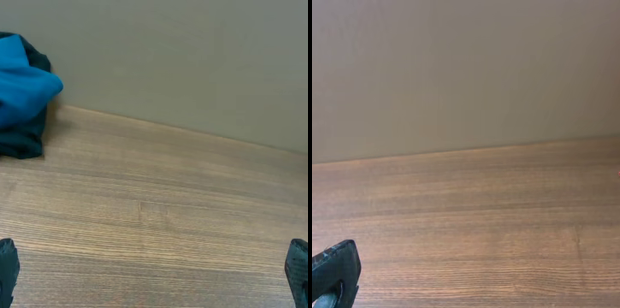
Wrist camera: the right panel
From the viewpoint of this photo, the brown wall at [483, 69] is 55cm away.
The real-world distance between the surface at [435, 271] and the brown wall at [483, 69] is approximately 38cm.
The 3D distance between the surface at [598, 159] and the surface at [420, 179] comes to 35cm.
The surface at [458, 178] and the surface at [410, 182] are 10cm apart.
